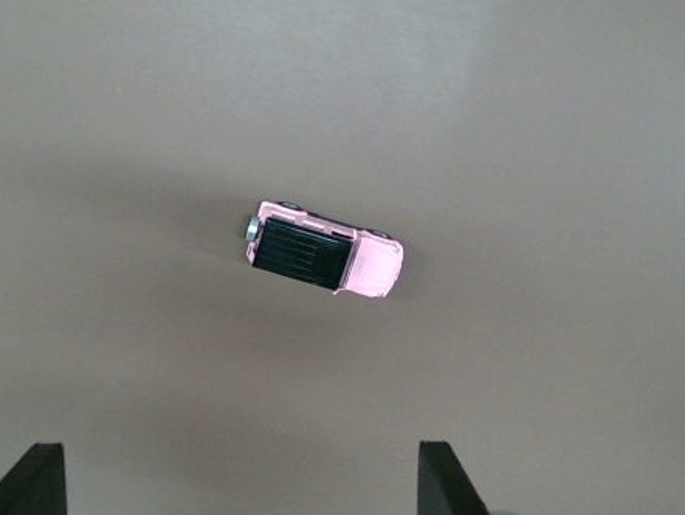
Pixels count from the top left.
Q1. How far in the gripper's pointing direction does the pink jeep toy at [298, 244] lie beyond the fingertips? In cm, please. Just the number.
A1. 29.9

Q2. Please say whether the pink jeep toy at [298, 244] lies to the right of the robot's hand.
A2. yes

